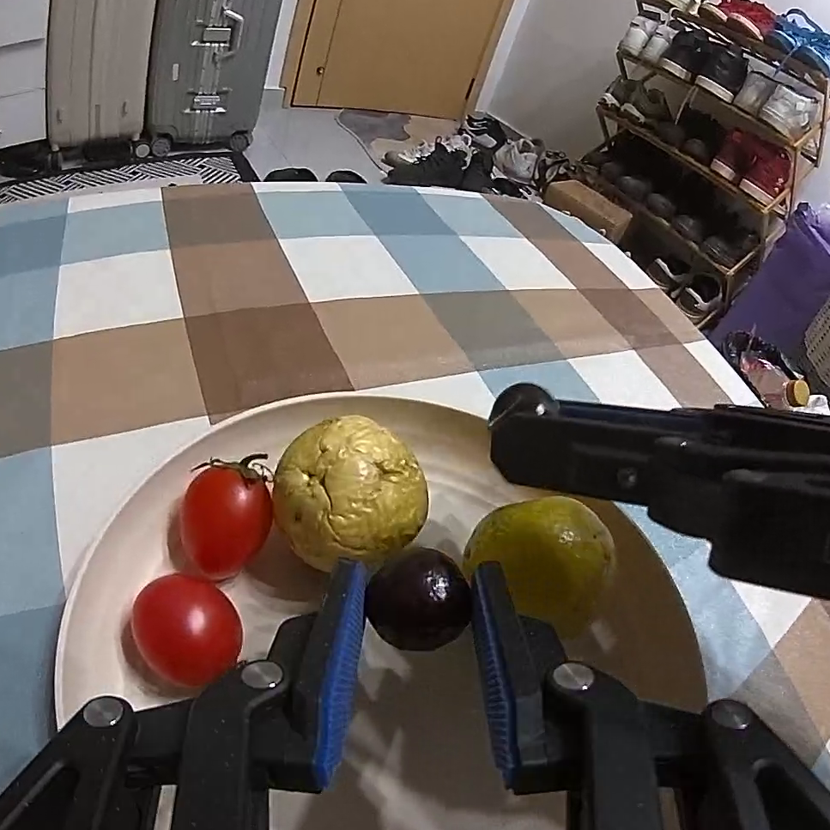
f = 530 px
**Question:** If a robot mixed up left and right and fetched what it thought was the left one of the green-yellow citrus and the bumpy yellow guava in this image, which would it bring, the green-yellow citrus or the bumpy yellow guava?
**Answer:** the green-yellow citrus

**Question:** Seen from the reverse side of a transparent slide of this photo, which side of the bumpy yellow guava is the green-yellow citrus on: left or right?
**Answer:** left

